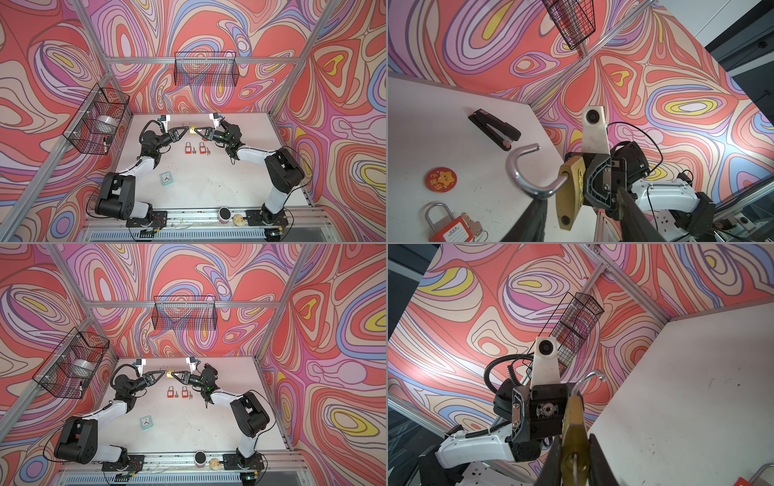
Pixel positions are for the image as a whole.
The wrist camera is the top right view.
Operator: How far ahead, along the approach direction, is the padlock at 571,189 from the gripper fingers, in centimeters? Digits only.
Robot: 1.3
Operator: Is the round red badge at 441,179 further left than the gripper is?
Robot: yes
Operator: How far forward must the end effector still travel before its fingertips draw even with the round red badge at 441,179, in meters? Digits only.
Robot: 0.133
